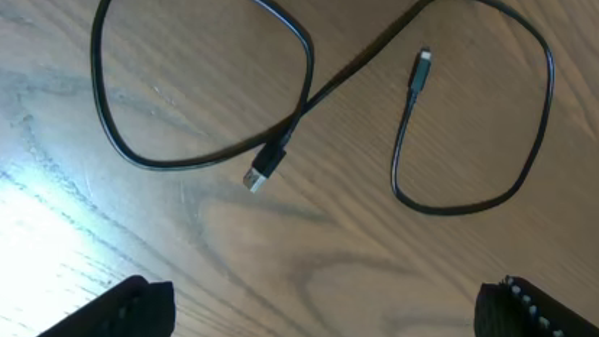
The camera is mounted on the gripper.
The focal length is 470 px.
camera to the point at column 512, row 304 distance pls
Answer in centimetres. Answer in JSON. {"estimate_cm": 8.9}
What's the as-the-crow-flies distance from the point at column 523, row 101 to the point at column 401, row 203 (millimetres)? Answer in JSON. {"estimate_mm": 127}
